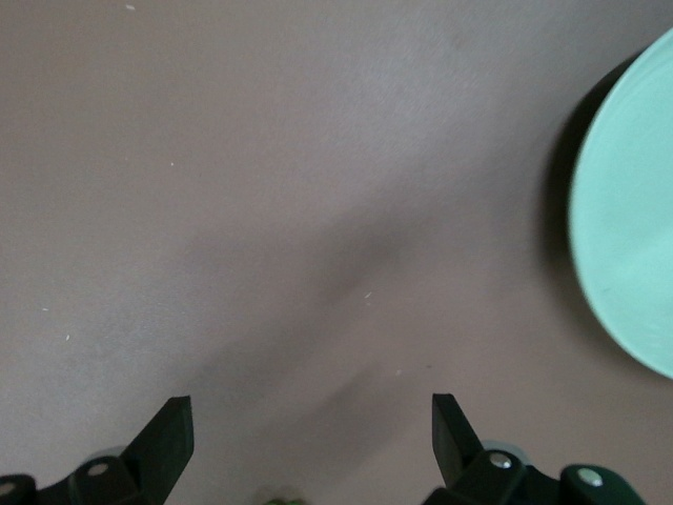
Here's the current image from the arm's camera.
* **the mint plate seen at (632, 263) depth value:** 22 cm.
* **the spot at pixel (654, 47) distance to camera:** 18 cm.
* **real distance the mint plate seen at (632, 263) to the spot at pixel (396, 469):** 18 cm.
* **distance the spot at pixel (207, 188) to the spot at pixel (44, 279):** 11 cm.
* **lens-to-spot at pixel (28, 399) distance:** 24 cm.
